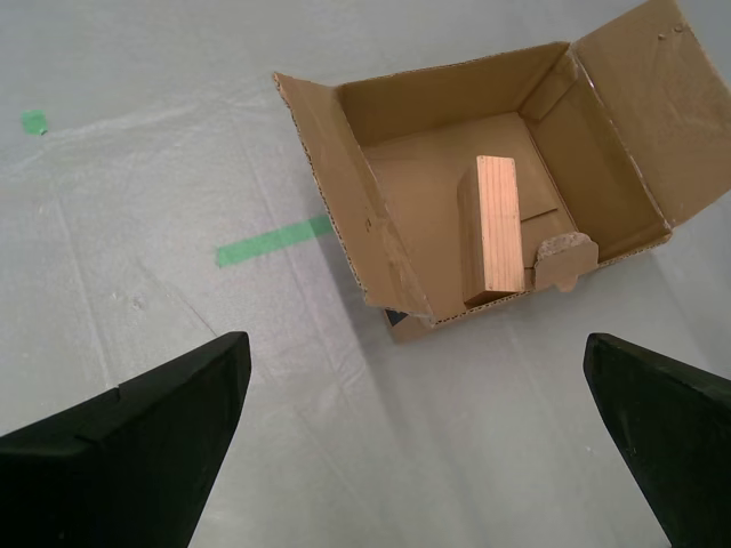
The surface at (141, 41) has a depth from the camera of 0.44 metres.
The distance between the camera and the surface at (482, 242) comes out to 0.37 metres.
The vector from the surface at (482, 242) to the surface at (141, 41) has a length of 0.39 metres.
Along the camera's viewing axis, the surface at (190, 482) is 0.08 metres out.
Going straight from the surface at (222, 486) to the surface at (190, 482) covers 0.30 metres.
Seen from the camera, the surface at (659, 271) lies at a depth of 0.47 metres.
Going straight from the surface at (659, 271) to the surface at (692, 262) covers 0.05 metres.
